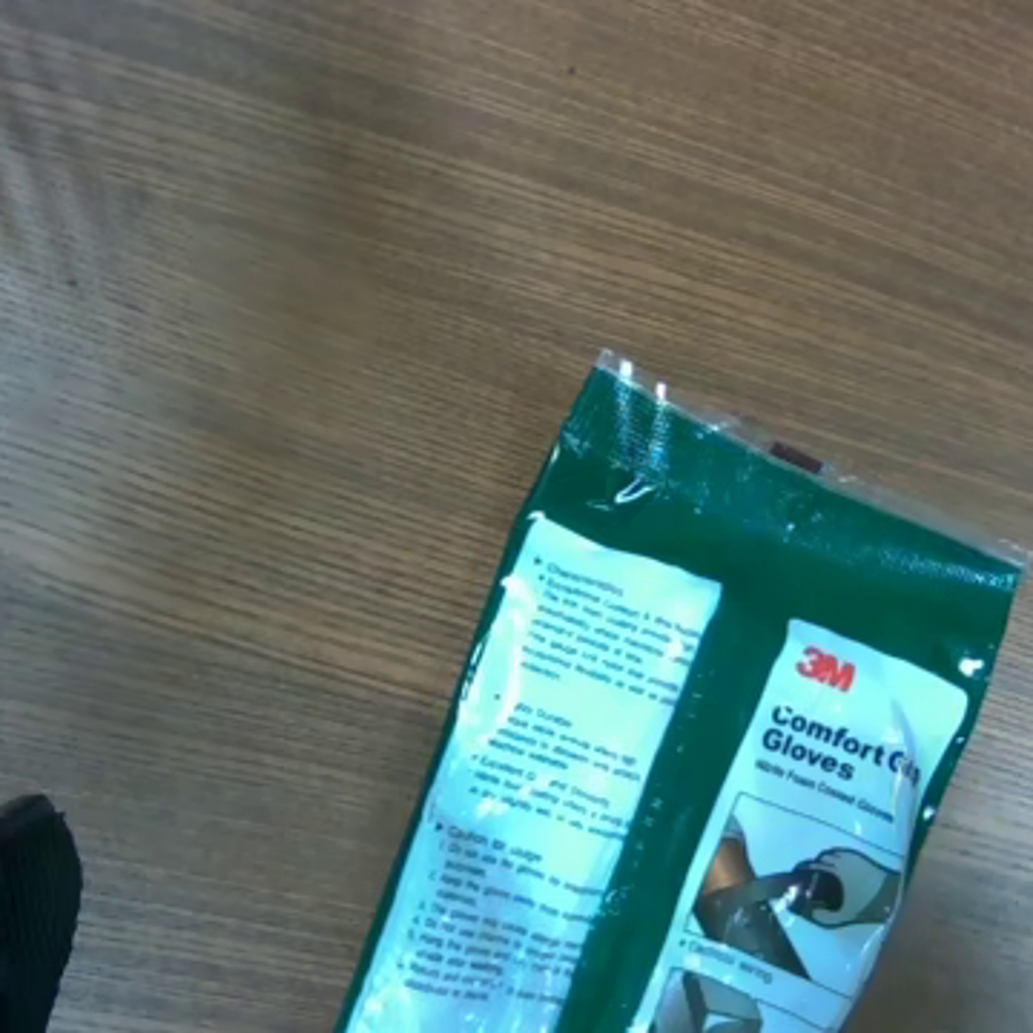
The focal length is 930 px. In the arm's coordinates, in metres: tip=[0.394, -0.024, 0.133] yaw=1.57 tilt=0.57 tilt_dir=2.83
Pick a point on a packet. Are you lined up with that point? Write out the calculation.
Packet: at (721, 687)
Spot straight below the gripper: (449, 702)
Error right in the image ≈ 0.068 m
Error up in the image ≈ 0.004 m
Image right, in the arm's axes = (cos(yaw), sin(yaw)) = (cos(1.57), sin(1.57)) = (0.001, 1.000)
Image up, in the arm's axes = (-sin(yaw), cos(yaw)) = (-1.000, 0.001)
Move = error right · image right + error up · image up = 0.068 · (0.001, 1.000) + 0.004 · (-1.000, 0.001) = (-0.004, 0.068) m
New position = tip + move = (0.394, -0.024) + (-0.004, 0.068) = (0.390, 0.044) m
Length of the move = √((-0.004)² + 0.068²) = 0.068 m
Lined up (within 0.02 m)? 0.068 ≥ 0.02, so no
